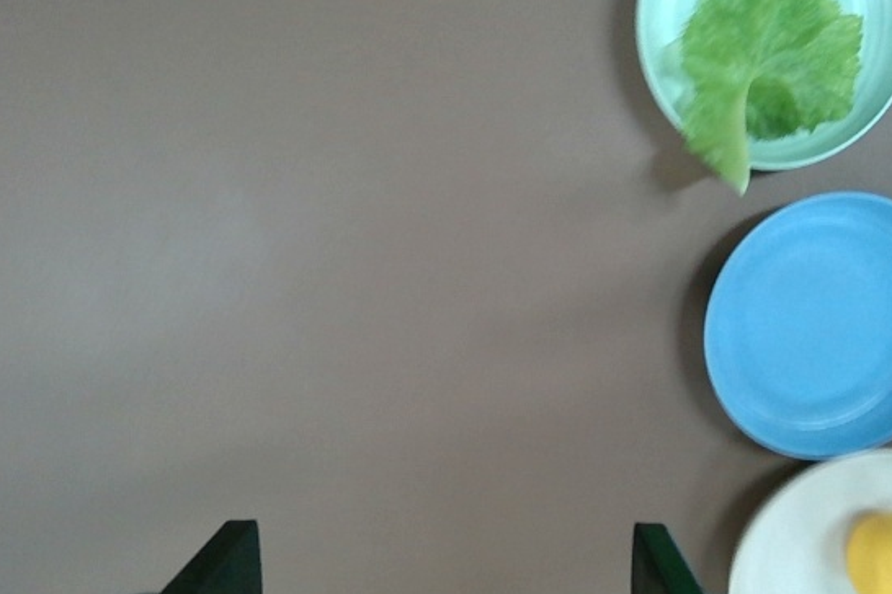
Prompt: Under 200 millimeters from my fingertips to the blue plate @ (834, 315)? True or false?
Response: false

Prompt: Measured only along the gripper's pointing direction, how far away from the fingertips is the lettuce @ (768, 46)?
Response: 28.4 centimeters

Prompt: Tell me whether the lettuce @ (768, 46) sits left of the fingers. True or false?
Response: false

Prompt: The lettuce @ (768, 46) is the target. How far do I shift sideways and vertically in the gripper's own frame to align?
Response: right by 20.2 centimeters, up by 22.4 centimeters

